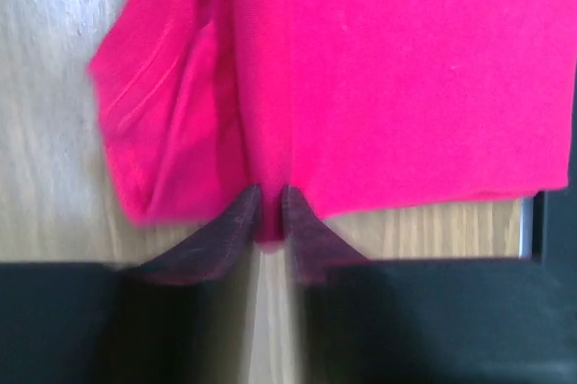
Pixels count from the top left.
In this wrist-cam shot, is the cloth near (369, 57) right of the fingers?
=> Yep
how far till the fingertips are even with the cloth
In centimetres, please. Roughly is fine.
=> About 6 centimeters.
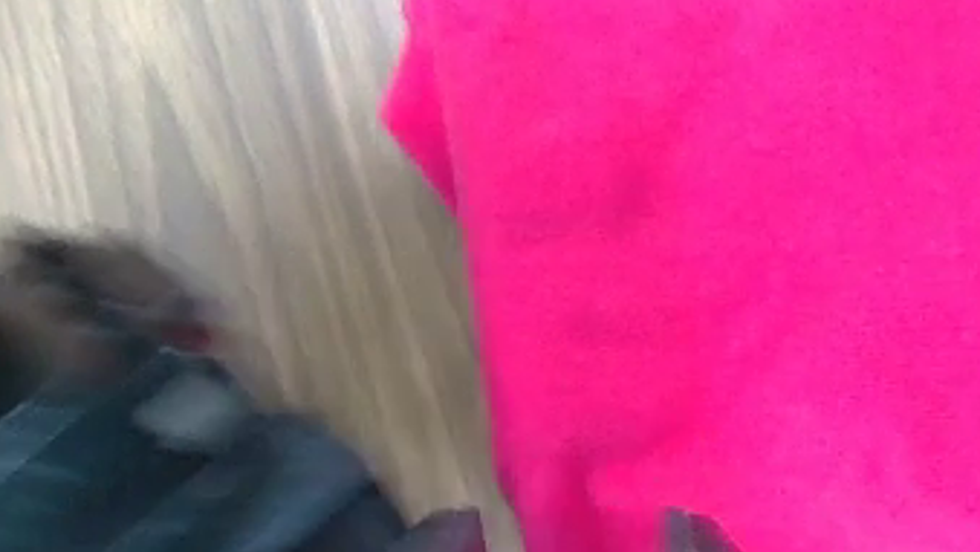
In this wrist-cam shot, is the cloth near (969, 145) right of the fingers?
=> Yep
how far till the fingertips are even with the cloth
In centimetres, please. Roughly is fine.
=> About 7 centimeters.
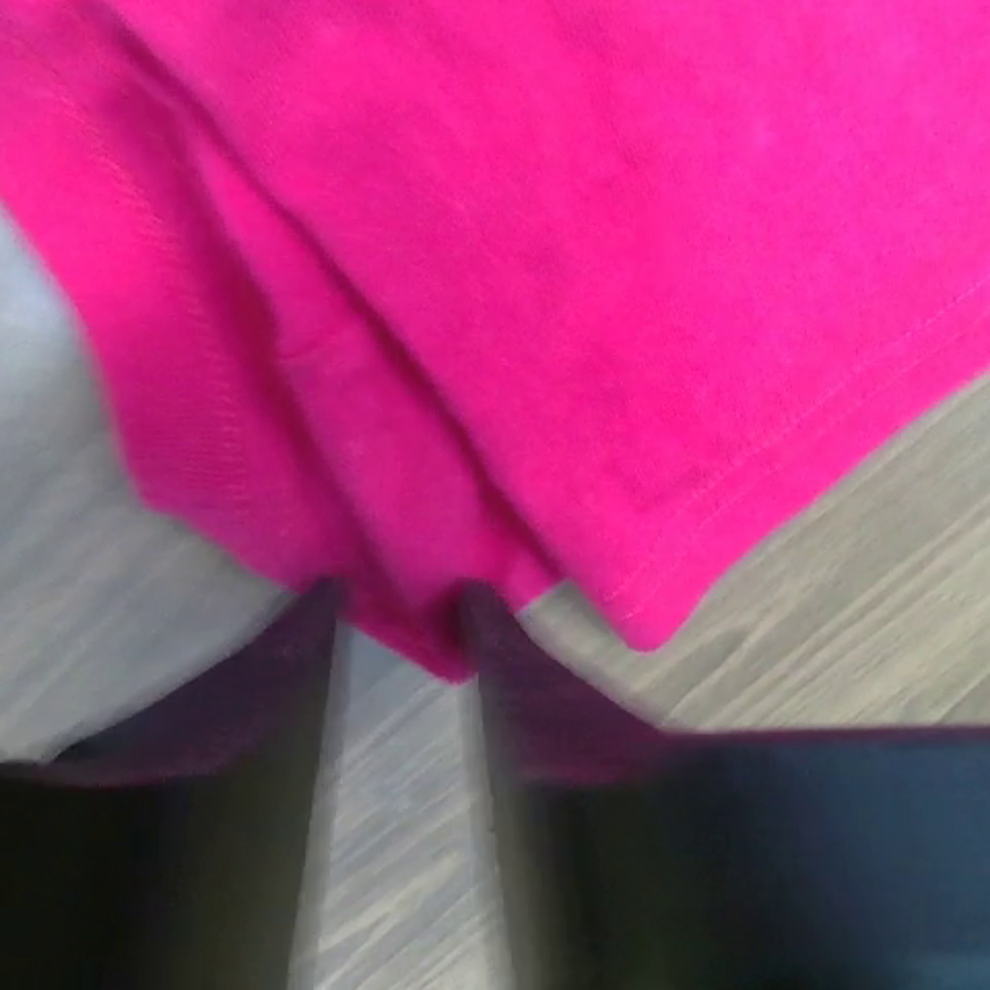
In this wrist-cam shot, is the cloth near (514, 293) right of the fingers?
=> Yep
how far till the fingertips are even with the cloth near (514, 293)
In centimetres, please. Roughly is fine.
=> About 3 centimeters.
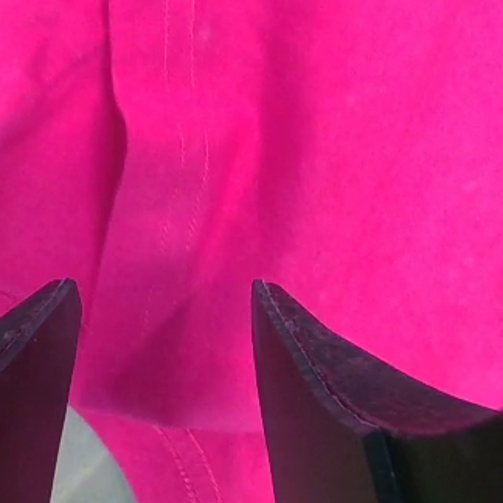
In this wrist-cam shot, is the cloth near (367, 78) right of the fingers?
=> Yep
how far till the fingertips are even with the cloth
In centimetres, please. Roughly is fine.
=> About 5 centimeters.
